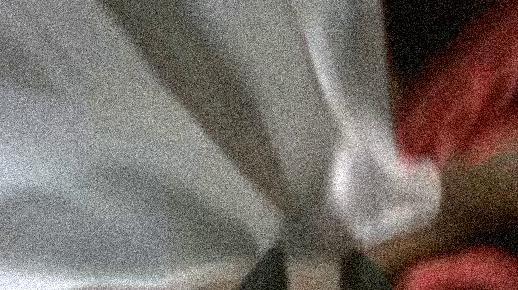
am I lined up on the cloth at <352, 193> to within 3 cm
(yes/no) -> yes
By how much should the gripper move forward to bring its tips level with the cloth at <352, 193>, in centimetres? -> 1.7
